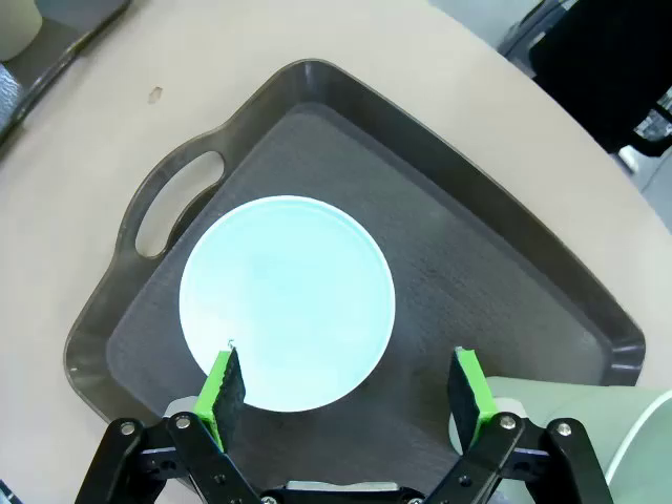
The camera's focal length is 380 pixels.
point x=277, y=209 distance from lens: 19.9 centimetres
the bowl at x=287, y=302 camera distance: 19.3 centimetres
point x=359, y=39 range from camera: 29.0 centimetres
